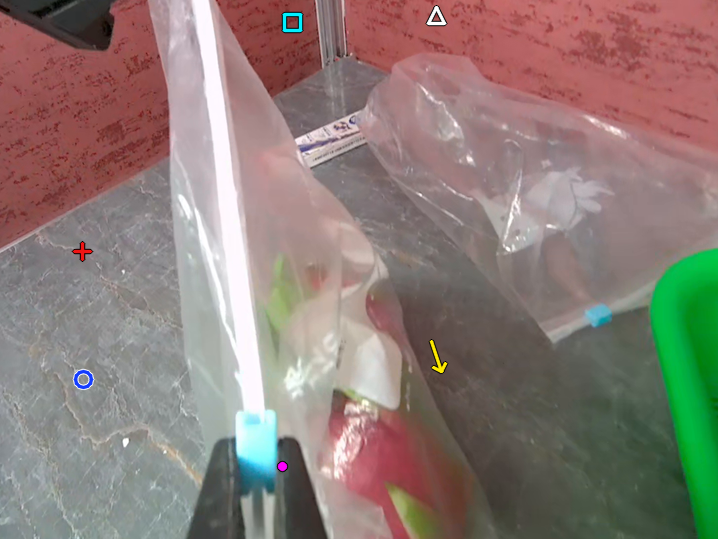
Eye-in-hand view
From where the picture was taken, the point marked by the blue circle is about 40.2 cm away.
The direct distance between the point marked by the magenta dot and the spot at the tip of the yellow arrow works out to 33.2 cm.
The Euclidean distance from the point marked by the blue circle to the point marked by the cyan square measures 61.0 cm.
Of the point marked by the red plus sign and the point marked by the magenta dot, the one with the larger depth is the point marked by the red plus sign.
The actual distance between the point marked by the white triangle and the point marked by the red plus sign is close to 55.6 cm.
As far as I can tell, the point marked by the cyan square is 72.6 cm from the camera.
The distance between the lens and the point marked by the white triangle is 62.6 cm.
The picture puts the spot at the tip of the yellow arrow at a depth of 40.8 cm.
